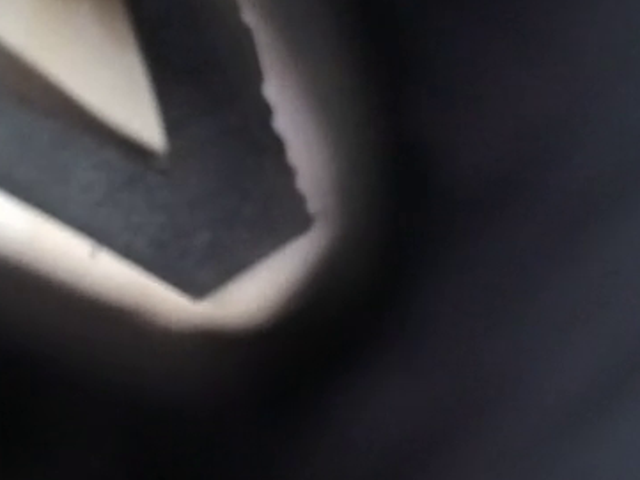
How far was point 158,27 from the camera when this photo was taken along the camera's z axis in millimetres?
95

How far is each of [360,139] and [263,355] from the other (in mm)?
31

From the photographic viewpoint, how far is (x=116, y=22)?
0.109 metres

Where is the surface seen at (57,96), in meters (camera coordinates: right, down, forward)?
(-0.032, -0.018, 0.107)

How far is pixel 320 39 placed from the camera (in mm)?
116

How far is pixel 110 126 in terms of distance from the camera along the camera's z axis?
4.20 inches

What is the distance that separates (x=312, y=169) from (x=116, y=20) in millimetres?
31

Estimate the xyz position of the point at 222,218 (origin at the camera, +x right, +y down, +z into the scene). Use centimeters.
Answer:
(-1.1, -0.2, 9.8)

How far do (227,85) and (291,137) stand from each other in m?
0.021

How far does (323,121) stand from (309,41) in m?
0.010

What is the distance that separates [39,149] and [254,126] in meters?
0.023

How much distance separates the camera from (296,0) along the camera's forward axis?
116 millimetres

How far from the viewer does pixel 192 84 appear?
0.314ft

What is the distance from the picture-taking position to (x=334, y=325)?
0.118m

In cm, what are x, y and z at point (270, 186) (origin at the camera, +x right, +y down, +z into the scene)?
(-0.5, -0.6, 9.8)

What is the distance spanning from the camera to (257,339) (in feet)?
0.388

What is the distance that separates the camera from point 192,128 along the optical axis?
0.096 metres
